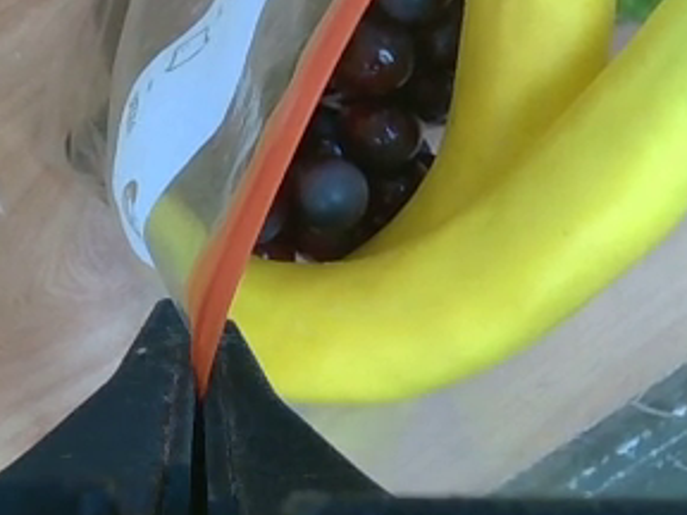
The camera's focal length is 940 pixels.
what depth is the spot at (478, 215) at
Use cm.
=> 19.6
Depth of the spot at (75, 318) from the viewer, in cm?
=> 35.9
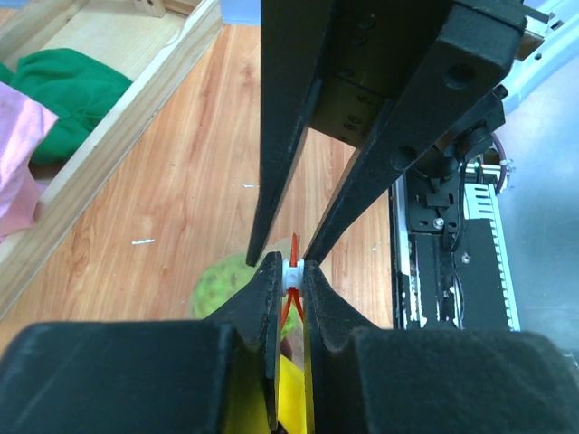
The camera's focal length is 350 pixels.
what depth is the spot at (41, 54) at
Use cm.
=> 48.8
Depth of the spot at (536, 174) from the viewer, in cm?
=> 46.6
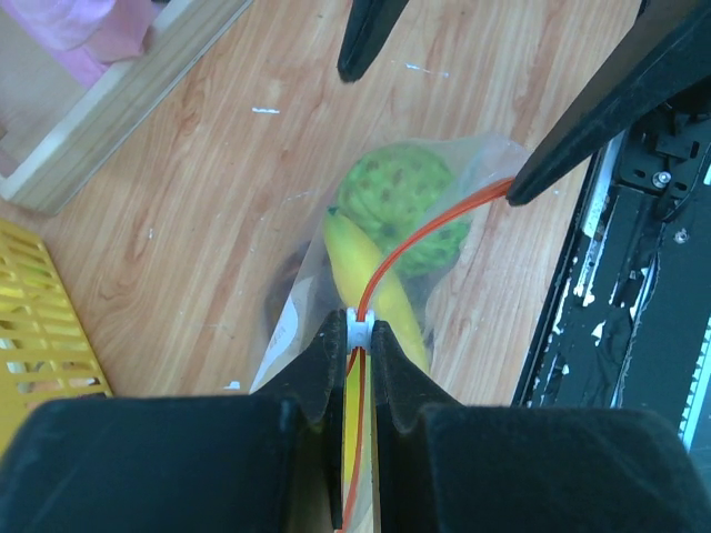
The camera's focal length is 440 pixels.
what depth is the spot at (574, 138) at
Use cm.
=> 10.3
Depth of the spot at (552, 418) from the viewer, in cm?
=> 3.3
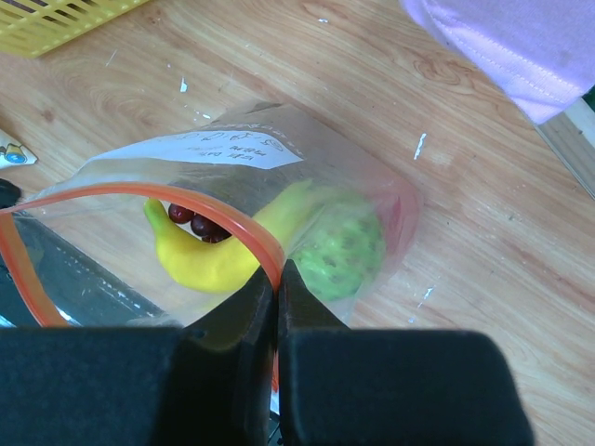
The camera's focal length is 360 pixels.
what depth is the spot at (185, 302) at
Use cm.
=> 40.1
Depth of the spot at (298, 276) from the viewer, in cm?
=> 12.1
